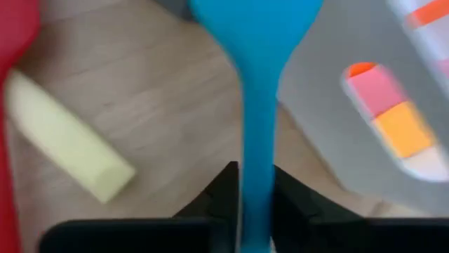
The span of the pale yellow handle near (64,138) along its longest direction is 0.060 m.
